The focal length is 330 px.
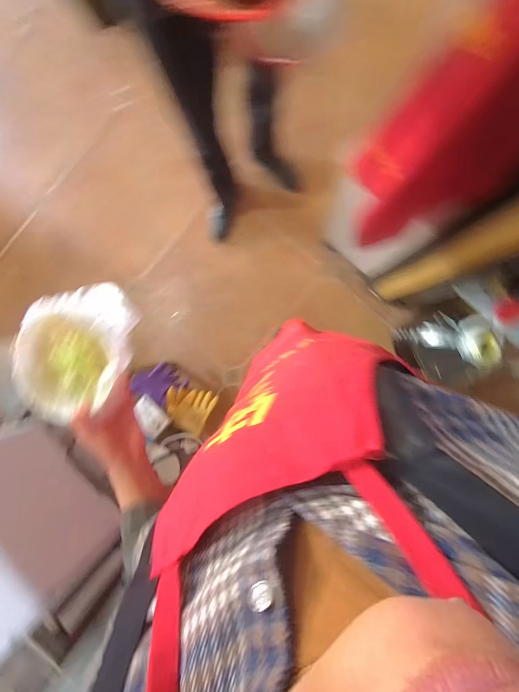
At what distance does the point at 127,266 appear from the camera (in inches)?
67.48

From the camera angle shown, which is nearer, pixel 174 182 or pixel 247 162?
pixel 247 162

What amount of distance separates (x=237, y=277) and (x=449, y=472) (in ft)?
4.47

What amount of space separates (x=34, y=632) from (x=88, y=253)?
1.49 metres

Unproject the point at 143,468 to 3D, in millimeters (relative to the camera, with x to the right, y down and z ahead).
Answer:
(-168, 178, 482)

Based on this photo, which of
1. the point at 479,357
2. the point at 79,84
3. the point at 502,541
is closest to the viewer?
the point at 502,541

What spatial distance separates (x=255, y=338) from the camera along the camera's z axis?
4.874ft

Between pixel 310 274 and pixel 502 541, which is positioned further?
pixel 310 274

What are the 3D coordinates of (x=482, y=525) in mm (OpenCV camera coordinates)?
(120, 96, 179)

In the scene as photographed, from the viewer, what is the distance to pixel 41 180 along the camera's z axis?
5.087 ft

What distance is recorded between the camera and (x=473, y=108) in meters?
0.42

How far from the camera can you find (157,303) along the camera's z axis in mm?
1520

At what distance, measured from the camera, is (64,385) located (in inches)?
18.67

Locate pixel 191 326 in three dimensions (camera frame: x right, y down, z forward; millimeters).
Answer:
(-312, -89, 1529)

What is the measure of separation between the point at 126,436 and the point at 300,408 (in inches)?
11.89

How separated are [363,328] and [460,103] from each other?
1.02 m

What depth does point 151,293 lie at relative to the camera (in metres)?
1.51

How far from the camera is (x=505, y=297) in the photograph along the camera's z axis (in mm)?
901

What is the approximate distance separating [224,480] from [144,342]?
1.36 meters

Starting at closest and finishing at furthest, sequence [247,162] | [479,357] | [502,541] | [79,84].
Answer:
[502,541]
[479,357]
[247,162]
[79,84]

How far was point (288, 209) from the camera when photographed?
1.38 metres

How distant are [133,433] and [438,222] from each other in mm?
739

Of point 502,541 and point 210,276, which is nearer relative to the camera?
point 502,541
